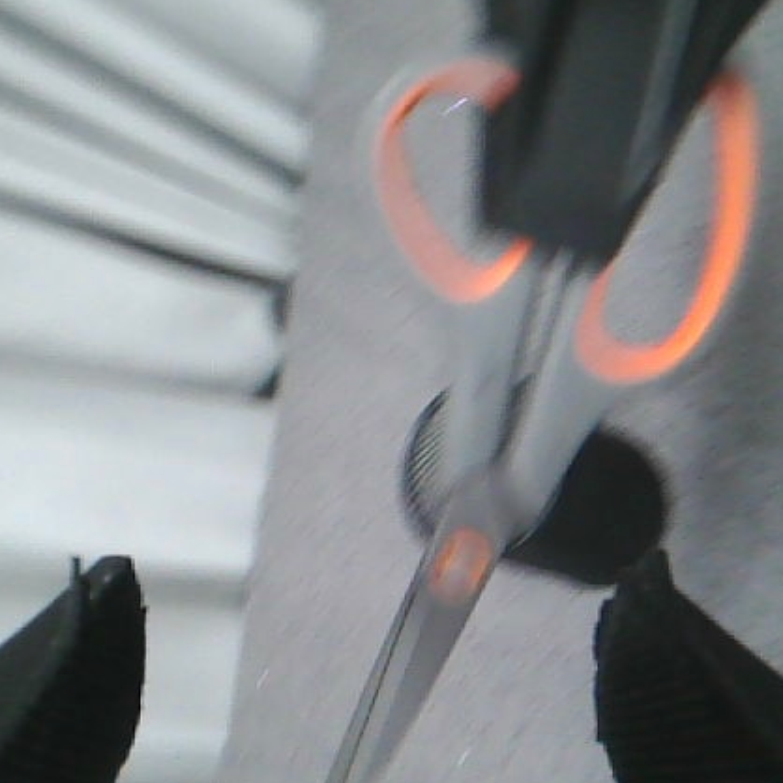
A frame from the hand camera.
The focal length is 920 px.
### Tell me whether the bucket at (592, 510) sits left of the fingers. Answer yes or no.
No.

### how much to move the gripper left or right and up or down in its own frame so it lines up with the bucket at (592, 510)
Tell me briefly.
Go 103 millimetres to the right and 137 millimetres down.

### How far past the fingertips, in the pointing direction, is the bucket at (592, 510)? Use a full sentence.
Measured along the approach axis, the fingertips are short of the bucket at (592, 510) by 273 millimetres.

